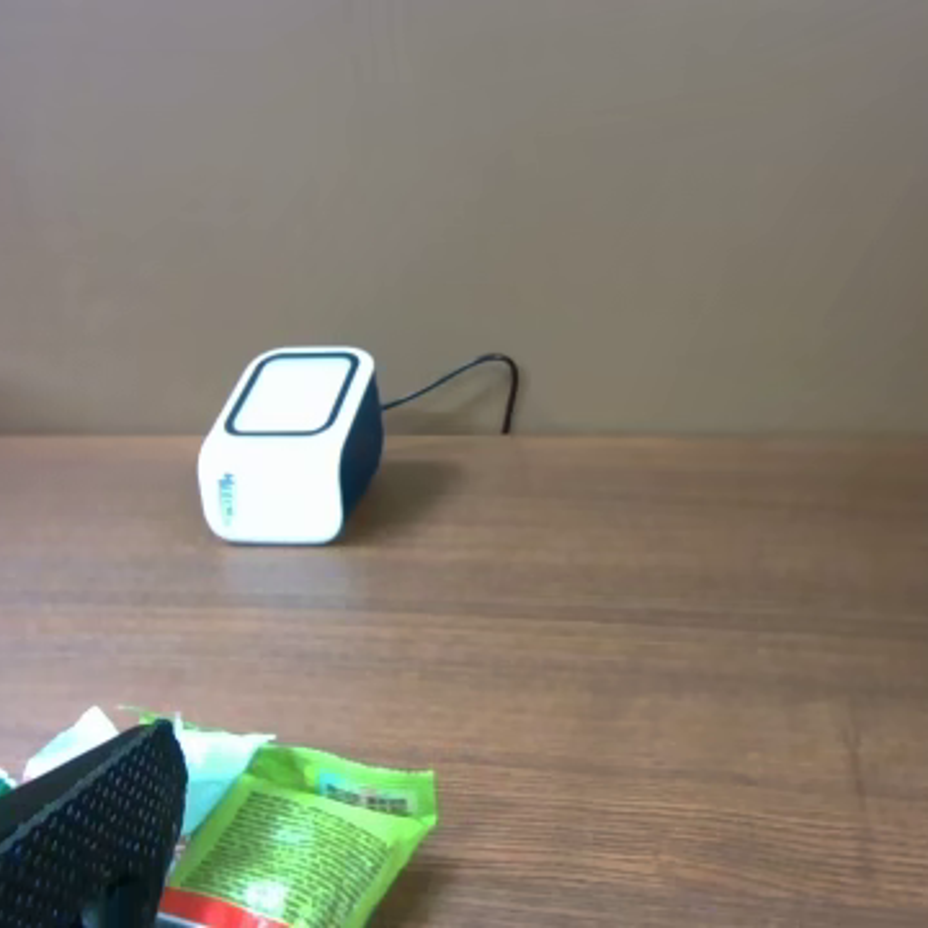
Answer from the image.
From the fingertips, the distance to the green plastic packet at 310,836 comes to 8 inches.
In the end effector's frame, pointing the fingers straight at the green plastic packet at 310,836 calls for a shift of 3 inches to the left and 6 inches down.
